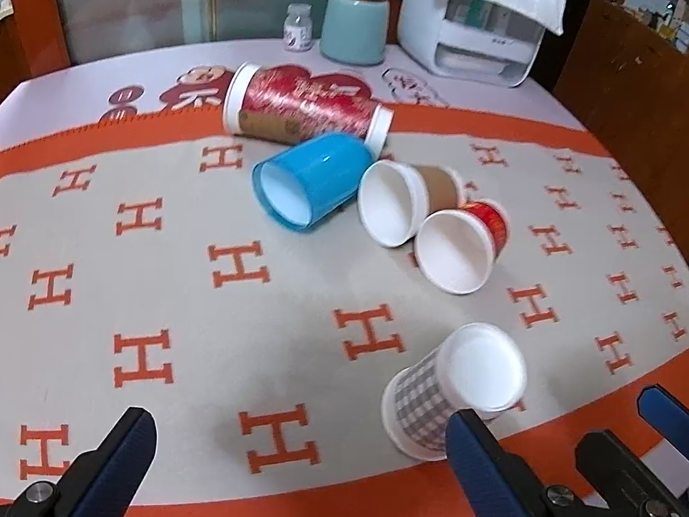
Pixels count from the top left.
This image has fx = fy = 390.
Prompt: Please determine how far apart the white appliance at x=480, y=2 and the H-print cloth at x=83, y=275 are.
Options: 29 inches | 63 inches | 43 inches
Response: 29 inches

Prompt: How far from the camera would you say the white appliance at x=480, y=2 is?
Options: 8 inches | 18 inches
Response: 18 inches

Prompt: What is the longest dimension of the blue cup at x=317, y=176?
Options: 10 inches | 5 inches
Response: 5 inches

